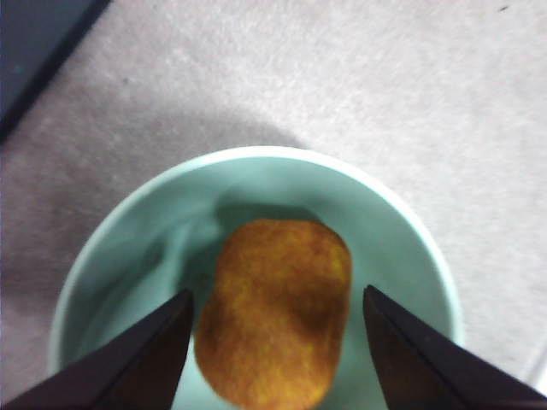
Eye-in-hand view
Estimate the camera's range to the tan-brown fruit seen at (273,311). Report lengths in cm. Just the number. 12.5
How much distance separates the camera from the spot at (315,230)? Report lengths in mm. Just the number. 139
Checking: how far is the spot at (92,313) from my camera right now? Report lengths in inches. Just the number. 4.9
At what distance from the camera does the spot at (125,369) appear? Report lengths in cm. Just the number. 7.9
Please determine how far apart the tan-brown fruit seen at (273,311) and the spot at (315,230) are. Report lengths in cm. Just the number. 3.2
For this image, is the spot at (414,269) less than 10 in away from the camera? Yes.
